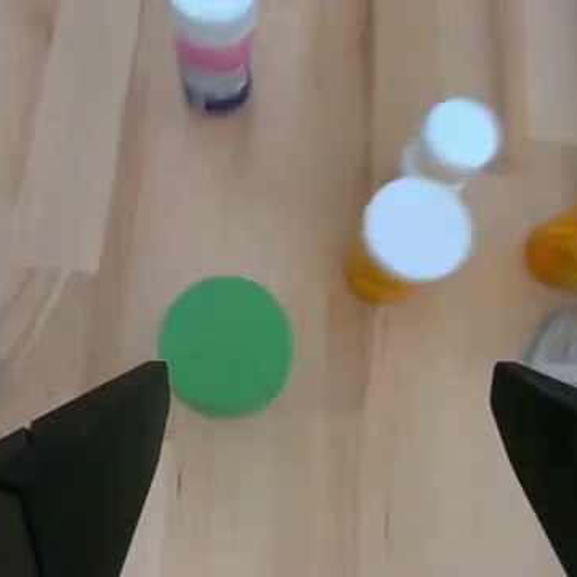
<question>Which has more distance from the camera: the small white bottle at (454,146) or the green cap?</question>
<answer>the small white bottle</answer>
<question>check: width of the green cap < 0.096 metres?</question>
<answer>yes</answer>
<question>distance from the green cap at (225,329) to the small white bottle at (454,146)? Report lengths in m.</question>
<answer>0.131 metres</answer>
